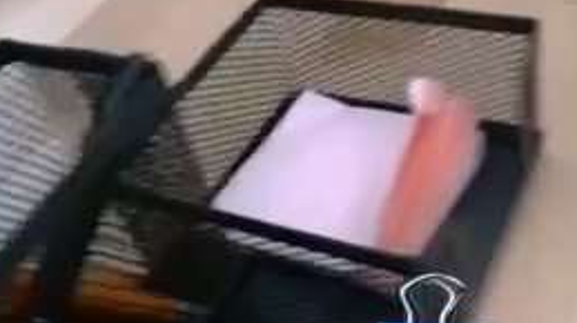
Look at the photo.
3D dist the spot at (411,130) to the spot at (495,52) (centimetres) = 3.6
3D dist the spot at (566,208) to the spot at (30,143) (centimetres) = 16.6
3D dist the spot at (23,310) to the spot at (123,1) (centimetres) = 28.6
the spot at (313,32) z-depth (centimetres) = 26.9
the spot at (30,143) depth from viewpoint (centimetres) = 17.6
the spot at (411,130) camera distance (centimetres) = 23.9
